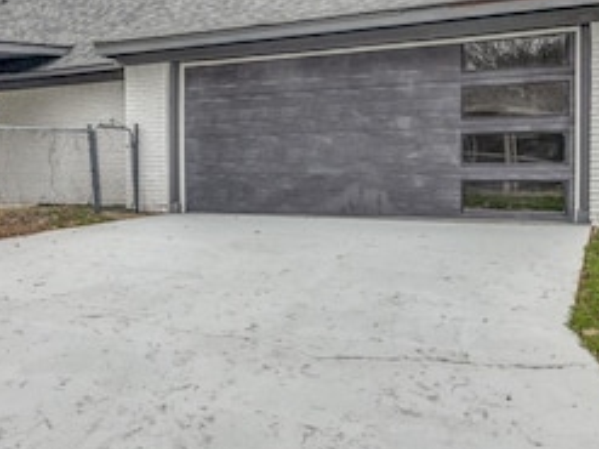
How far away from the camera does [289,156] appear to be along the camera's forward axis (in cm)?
952

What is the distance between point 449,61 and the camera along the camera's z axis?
28.9ft

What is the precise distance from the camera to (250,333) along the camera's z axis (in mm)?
3905

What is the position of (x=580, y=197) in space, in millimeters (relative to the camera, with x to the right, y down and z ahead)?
(2912, -321, 8572)

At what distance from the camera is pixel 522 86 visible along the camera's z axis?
28.3ft

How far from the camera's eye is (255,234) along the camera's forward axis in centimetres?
755

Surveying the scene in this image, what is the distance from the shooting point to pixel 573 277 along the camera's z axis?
566 centimetres

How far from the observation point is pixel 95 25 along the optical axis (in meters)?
10.9

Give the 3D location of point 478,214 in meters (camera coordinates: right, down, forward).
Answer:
(1.96, -0.14, 8.91)

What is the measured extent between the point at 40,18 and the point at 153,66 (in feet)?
11.3

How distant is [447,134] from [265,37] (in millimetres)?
2498

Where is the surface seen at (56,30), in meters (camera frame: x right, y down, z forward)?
(-4.20, -3.37, 11.21)

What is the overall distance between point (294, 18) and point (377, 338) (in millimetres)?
5742

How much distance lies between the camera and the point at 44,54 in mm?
10338

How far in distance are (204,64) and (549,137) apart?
4380 millimetres

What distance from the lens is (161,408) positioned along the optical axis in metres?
2.79

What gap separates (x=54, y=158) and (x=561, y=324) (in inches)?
342
